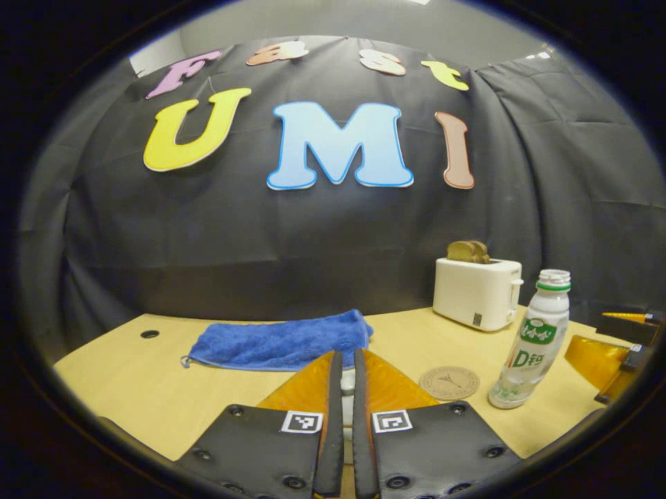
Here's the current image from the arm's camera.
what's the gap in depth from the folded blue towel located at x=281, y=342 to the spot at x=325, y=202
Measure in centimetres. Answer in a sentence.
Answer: The additional distance from the camera to the spot at x=325, y=202, beyond the folded blue towel located at x=281, y=342, is 17.4 cm.
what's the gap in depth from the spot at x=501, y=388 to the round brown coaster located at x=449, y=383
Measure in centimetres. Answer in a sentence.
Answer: The additional distance from the camera to the round brown coaster located at x=449, y=383, beyond the spot at x=501, y=388, is 8.5 cm.
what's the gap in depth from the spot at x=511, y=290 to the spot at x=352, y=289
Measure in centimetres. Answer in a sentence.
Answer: The additional distance from the camera to the spot at x=352, y=289, beyond the spot at x=511, y=290, is 21.1 cm.
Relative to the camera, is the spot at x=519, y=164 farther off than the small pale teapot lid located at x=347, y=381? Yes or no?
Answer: Yes.
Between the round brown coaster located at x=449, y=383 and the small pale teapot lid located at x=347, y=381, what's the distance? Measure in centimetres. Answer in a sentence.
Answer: The vector from the round brown coaster located at x=449, y=383 to the small pale teapot lid located at x=347, y=381 has a length of 25.7 cm.
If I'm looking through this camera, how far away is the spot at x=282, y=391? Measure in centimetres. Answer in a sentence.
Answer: The distance from the camera to the spot at x=282, y=391 is 8.3 cm.
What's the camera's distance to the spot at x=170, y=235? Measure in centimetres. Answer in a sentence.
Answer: The spot at x=170, y=235 is at a depth of 48.2 cm.
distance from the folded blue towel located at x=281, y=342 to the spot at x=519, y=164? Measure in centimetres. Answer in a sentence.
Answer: The direct distance between the folded blue towel located at x=281, y=342 and the spot at x=519, y=164 works out to 98.3 cm.
